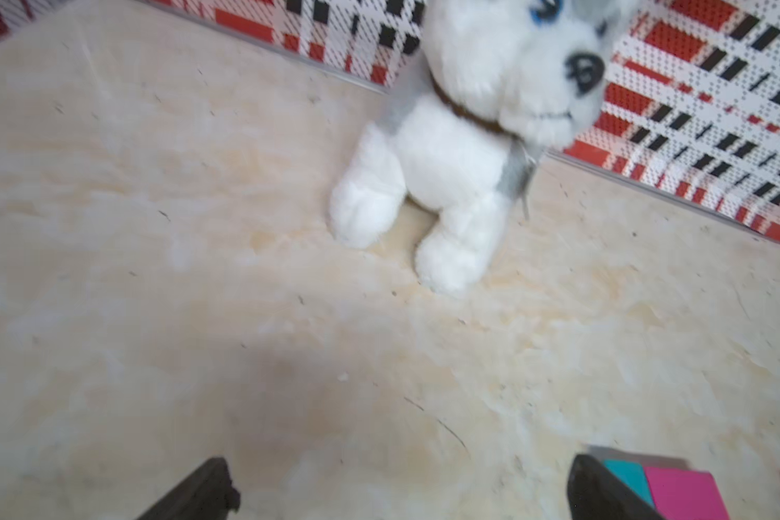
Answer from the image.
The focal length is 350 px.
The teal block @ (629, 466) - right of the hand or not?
Yes
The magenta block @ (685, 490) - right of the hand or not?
Yes
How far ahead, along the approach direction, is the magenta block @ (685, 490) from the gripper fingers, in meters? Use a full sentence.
The magenta block @ (685, 490) lies ahead of the gripper tips, along the gripper axis, by 0.084 m.
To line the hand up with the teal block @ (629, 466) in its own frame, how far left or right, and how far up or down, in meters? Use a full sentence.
The in-plane displacement from the gripper axis to the teal block @ (629, 466) amounts to 0.151 m right and 0.119 m down.
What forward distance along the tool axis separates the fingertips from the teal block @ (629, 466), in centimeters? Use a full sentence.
The fingertips would come level with the teal block @ (629, 466) after a forward move of 8.9 cm.
